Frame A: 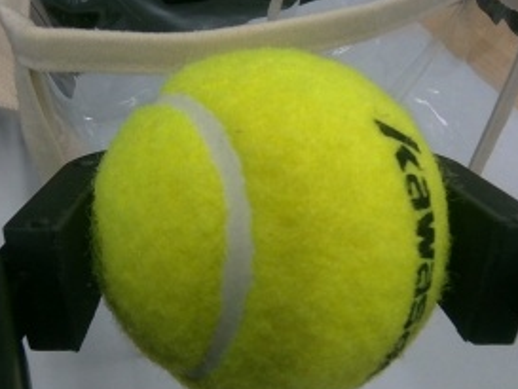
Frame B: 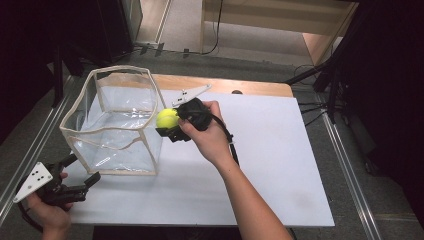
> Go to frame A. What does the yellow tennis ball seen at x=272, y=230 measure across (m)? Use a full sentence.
The span of the yellow tennis ball seen at x=272, y=230 from edge to edge is 0.052 metres.
